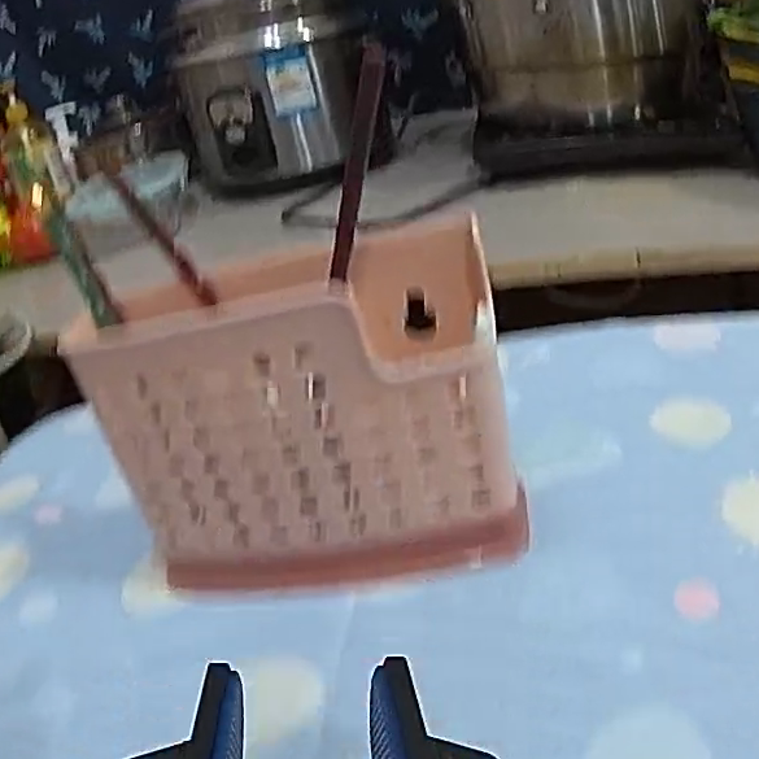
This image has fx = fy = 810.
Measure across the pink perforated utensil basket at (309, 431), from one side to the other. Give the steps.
Actual size: about 15.8 cm
Edge pixels: (263, 257), (331, 584)
Apparent size = sqrt((331 - 263)^2 + (584 - 257)^2) = 334 px
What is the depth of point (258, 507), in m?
0.371
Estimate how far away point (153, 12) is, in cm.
106.1
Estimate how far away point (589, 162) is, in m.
0.712
